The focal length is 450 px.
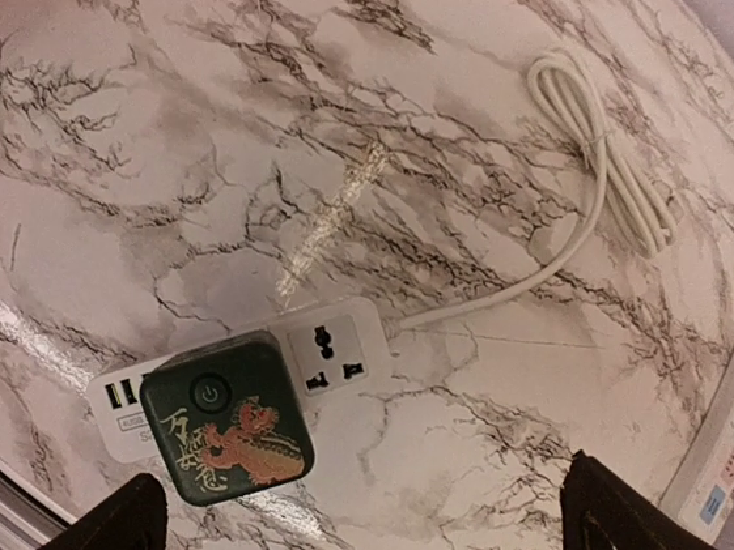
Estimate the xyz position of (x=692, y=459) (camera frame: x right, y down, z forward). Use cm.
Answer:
(29.6, 16.6, 31.3)

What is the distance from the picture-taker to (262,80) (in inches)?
9.86

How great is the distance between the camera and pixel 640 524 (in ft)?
0.21

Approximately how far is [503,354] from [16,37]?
394mm

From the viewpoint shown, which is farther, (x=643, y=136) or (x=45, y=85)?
(x=643, y=136)

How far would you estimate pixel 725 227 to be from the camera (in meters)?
0.34

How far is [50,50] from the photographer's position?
218mm

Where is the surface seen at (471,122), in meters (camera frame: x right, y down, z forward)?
(0.069, -0.100, 0.281)

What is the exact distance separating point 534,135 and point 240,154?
0.20 m

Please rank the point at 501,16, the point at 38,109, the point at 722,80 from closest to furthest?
the point at 38,109
the point at 501,16
the point at 722,80

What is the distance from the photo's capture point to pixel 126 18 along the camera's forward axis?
23.1 cm

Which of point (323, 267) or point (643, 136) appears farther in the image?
point (643, 136)

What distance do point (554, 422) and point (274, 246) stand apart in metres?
0.22

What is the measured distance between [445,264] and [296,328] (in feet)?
0.34

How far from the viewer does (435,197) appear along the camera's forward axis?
27.2cm

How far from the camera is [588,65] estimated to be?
0.31 m

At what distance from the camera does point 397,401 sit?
0.26 metres

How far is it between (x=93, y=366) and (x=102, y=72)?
0.585 feet

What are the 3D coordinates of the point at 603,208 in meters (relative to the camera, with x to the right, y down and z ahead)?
(0.177, -0.050, 0.305)

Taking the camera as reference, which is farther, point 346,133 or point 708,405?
point 708,405

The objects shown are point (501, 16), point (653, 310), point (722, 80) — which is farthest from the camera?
point (722, 80)

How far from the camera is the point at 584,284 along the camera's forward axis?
297mm
